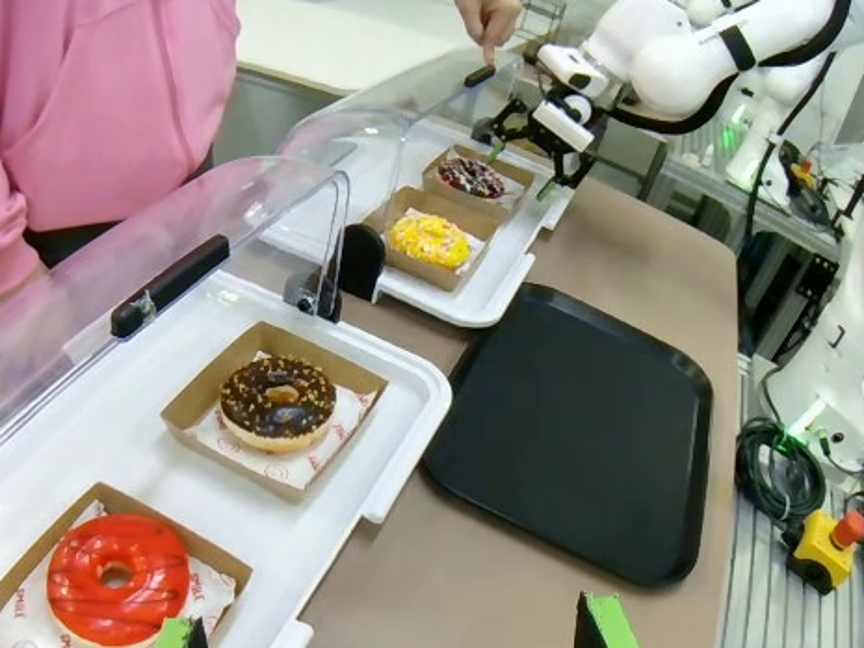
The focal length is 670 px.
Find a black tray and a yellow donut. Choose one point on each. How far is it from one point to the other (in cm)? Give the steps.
Black tray: at (575, 429), depth ≈ 62.0 cm
Yellow donut: at (426, 238), depth ≈ 73.6 cm
Offset in the image plane ≈ 25.0 cm
Depth offset = 73.6 - 62.0 = 11.6 cm
Total distance = sqrt(offset in the image plane^2 + depth offset^2) = sqrt(25.0^2 + 11.6^2) = 27.6 cm
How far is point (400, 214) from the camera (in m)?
0.810
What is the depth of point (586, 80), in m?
0.735
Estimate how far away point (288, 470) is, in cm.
51.5
